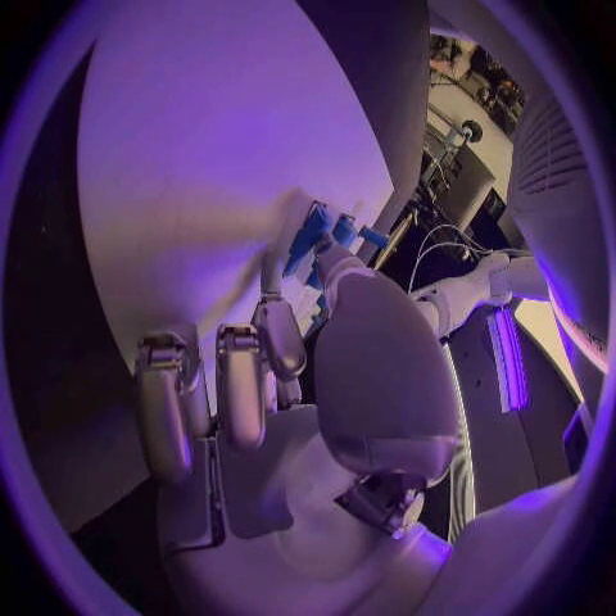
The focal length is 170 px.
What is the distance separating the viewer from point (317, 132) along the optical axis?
81 mm

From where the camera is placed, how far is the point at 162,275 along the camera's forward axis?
2.57 inches

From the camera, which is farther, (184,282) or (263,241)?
(263,241)

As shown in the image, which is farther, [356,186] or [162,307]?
[356,186]

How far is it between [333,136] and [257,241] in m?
0.08

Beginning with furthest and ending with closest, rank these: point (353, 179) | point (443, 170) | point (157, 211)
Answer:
1. point (443, 170)
2. point (353, 179)
3. point (157, 211)

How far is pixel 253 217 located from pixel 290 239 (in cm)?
4.3

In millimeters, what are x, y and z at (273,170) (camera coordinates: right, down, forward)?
(-16, -58, 79)

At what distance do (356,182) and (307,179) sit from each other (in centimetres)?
7.8

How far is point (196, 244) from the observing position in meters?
0.07

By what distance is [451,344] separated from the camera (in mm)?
2524

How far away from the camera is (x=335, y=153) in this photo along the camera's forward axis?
10.3 centimetres

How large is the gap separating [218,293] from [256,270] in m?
0.03

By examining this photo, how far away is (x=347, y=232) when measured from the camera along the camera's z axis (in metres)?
0.14

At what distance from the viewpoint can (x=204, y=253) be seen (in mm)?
79

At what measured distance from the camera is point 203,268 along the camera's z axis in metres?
0.08

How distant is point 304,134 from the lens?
0.08m

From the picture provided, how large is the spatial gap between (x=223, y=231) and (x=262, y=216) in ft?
0.08

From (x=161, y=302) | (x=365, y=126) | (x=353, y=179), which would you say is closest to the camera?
(x=161, y=302)

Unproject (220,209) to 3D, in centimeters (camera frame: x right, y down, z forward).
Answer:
(-4.0, -3.7, 7.1)

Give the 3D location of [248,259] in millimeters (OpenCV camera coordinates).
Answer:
(-37, -25, 109)

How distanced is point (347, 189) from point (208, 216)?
0.423 ft

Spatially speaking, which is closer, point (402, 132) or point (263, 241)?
point (263, 241)
